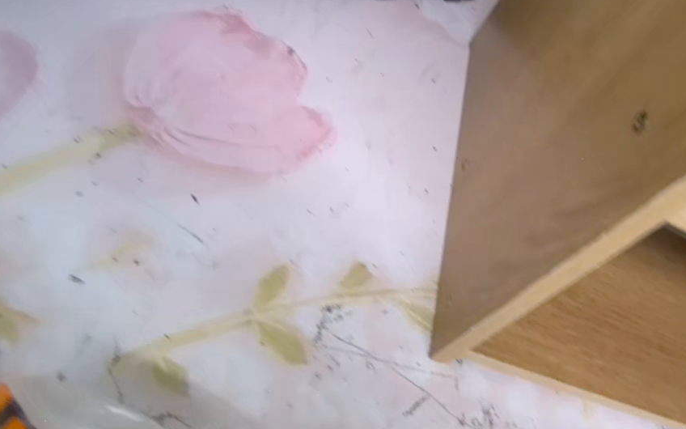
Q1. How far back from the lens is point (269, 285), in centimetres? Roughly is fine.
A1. 29

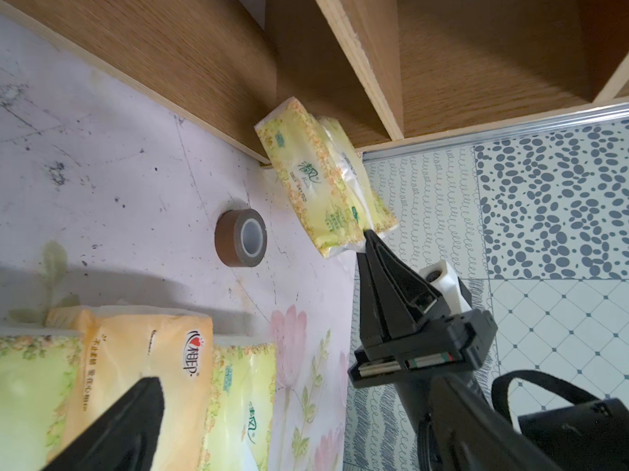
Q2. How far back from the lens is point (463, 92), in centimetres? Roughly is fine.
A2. 29

